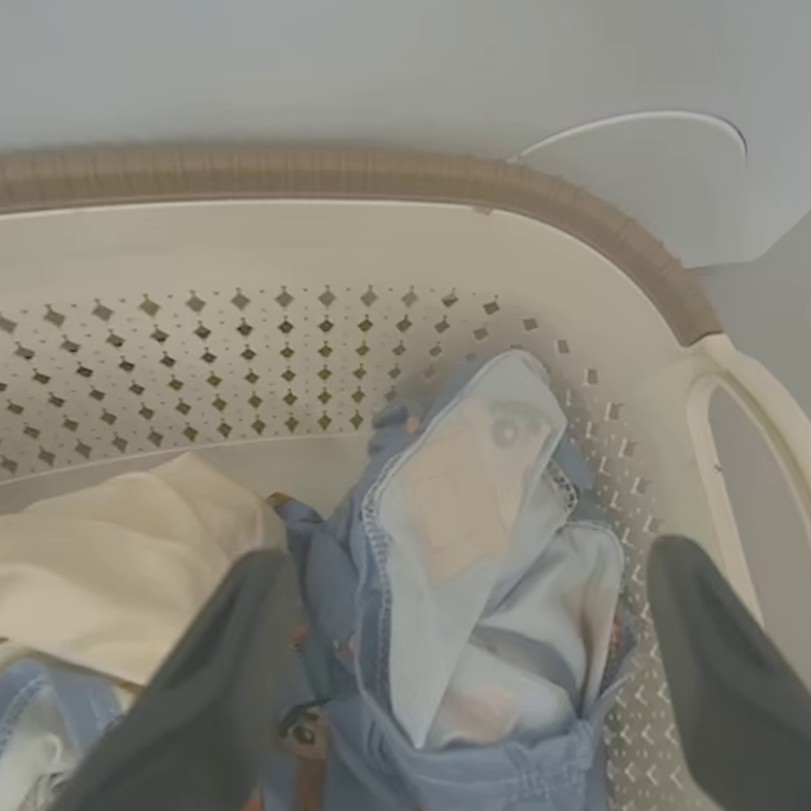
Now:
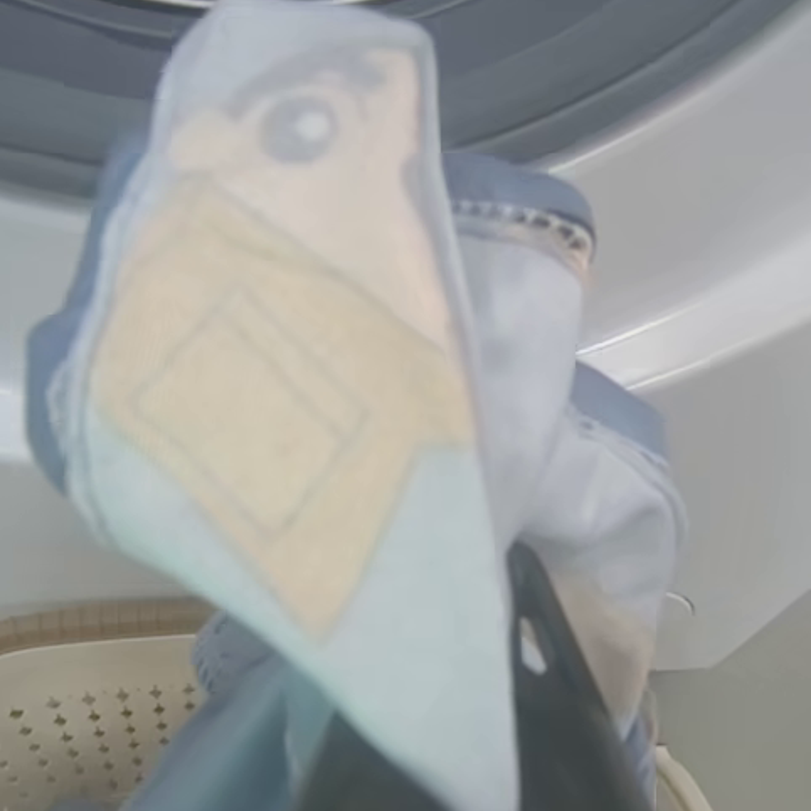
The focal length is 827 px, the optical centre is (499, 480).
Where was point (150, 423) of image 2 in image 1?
moved
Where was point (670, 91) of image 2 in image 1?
out of view
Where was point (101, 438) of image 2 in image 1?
moved
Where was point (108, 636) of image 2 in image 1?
out of view
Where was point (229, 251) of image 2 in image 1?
moved
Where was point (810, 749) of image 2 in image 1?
out of view
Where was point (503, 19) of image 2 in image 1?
out of view
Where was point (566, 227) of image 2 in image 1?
moved
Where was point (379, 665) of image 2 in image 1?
moved
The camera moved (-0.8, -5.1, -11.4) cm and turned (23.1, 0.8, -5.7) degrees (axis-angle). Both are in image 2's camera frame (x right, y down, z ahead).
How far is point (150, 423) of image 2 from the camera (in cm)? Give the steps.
Same point in image 1: it moved, so can't triangulate
Depth ≈ 7.6 cm
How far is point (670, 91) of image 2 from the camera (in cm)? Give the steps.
Same point in image 1: out of view, so can't triangulate
Depth ≈ 19.5 cm
